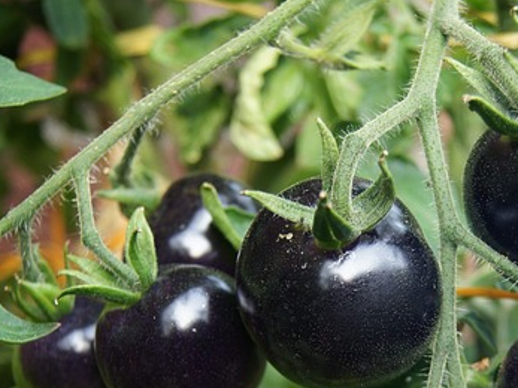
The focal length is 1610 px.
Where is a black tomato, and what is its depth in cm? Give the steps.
Location: (339, 297)
Opposite edges: (236, 272), (435, 323)
Size in the image = √((435 − 236)² + (323 − 272)²) = 205 px
Actual size ≈ 4.3 cm
Depth = focal length × actual size / size in the image = 1610 × 4.3 / 205 = 33.8 cm
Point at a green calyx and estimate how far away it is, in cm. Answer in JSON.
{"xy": [512, 79], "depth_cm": 33.8}
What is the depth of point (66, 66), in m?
0.545
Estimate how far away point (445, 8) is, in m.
0.356
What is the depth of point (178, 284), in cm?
37.1
